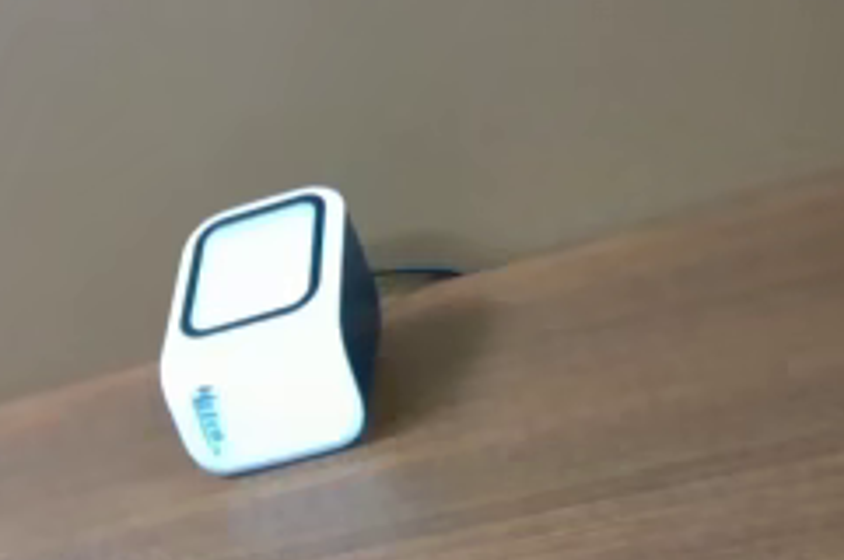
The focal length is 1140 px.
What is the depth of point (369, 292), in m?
0.569
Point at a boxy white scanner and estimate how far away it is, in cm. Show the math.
Pixel: (278, 316)
Endpoints: (162, 361), (375, 303)
Size in pixels = √((375 − 162)² + (361 − 303)²) = 221 px
True size ≈ 10.2 cm
Depth = focal length × true size ÷ size in pixels = 1140 × 10.2 ÷ 221 = 52.6 cm
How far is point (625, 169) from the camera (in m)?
0.619
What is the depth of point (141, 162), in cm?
63.0
